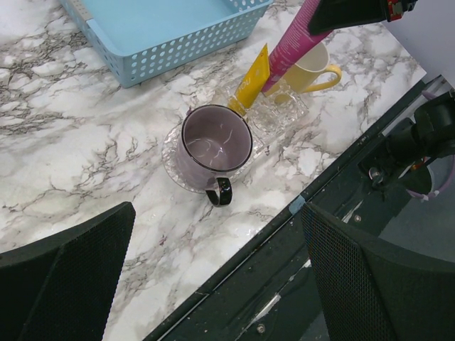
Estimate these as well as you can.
depth reading for the blue basket seen at x=144, y=38: 45 cm
the magenta toothpaste tube seen at x=297, y=42 approach depth from the jaw tips: 23 cm
the magenta toothpaste tube seen at x=297, y=42 side relative to gripper (left/right): right
left or right from the fingertips to the yellow toothpaste seen at x=258, y=74: right
the yellow toothpaste seen at x=258, y=74 forward distance from tips along the tool axis: 22 cm
TCP lateral offset to the blue basket seen at x=144, y=38: left 13 cm
